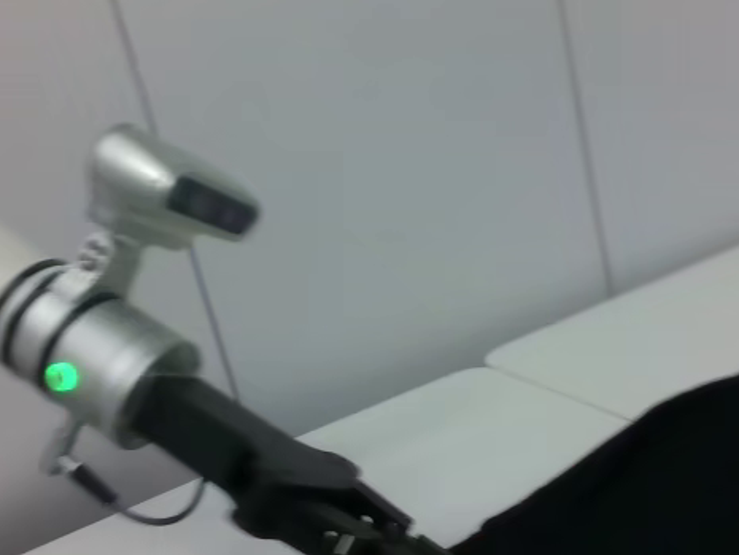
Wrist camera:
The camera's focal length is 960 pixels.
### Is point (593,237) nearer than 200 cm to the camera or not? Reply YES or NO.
YES

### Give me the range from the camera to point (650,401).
70.2 cm

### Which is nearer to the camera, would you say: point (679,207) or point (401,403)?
Point (401,403)

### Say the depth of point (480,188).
90.8 cm

